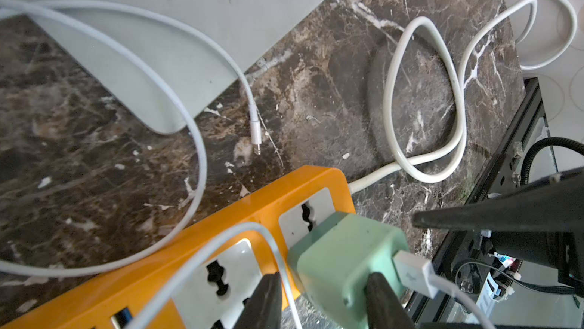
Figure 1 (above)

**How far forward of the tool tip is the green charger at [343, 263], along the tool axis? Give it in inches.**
0.3 inches.

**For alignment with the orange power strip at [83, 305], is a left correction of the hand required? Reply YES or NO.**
YES.

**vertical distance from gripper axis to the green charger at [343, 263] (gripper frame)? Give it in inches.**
Up 0.1 inches.

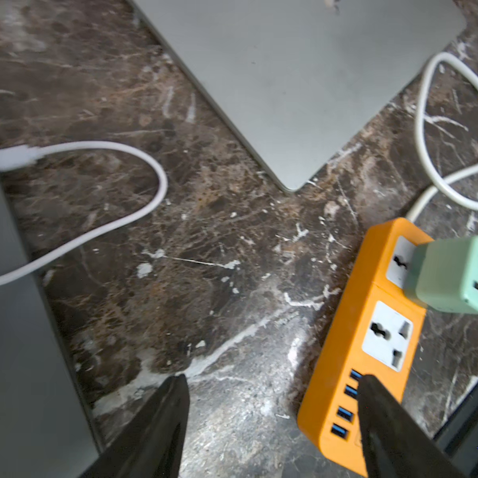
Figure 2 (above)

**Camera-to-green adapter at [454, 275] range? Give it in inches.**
6.3 inches.

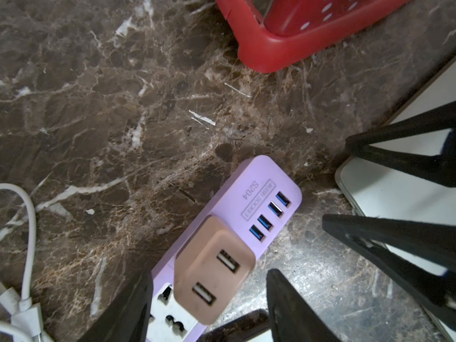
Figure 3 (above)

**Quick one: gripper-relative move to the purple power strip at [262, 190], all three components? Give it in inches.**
Right 1.6 inches, up 0.4 inches and forward 2.3 inches.

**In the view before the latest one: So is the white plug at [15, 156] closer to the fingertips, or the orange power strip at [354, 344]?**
The orange power strip.

